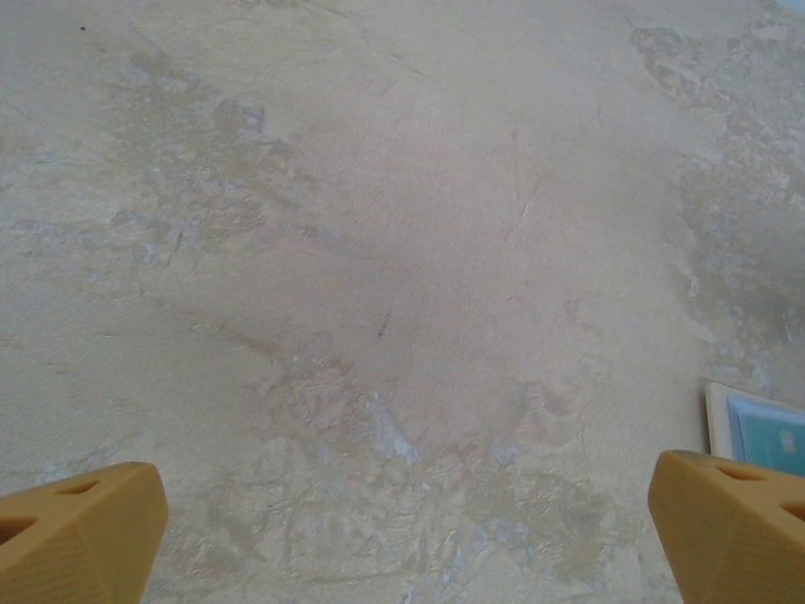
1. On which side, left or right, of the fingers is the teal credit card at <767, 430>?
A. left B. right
B
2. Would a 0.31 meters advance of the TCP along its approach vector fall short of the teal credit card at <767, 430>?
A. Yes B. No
B
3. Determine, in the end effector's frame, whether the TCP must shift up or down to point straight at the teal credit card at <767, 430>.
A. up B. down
B
